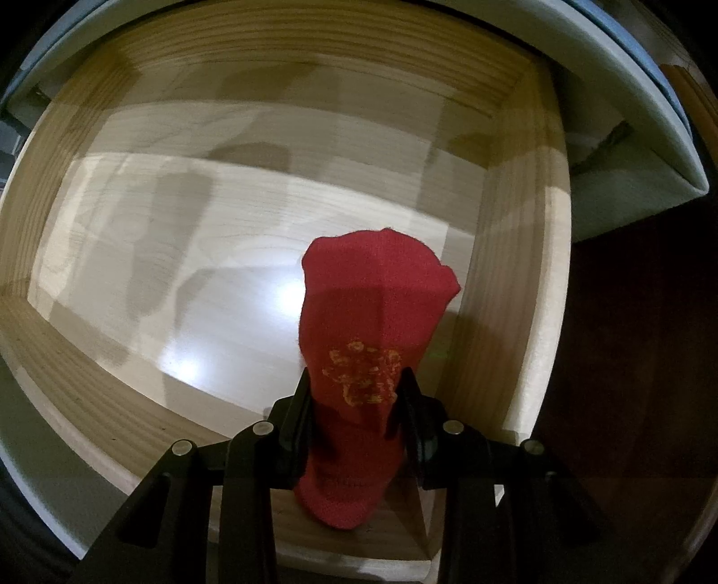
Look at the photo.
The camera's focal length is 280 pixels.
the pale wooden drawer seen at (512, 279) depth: 10.9 centimeters
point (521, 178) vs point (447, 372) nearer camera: Point (521, 178)
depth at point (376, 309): 10.1 centimeters
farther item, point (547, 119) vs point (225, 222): Point (225, 222)
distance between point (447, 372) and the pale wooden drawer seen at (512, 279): 6.6 centimeters
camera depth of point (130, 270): 14.2 centimeters
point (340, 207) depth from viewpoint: 15.4 centimeters
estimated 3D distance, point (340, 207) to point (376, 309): 8.0 centimeters
